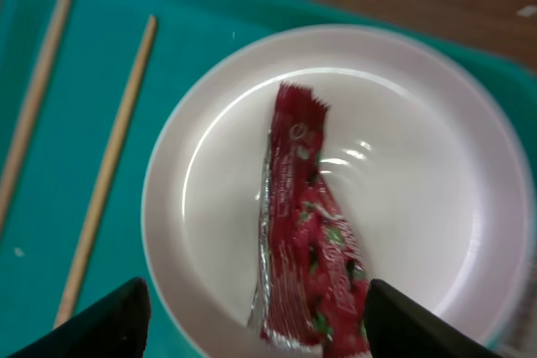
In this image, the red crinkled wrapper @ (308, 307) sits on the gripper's right.
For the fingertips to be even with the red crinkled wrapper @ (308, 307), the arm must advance 5.1 centimetres.
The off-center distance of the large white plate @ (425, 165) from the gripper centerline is 8.5 centimetres right.
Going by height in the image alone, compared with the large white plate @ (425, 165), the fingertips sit lower.
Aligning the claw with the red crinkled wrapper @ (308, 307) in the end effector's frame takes 2.7 centimetres right and 5.8 centimetres down.
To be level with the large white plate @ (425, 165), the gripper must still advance 7.8 centimetres.
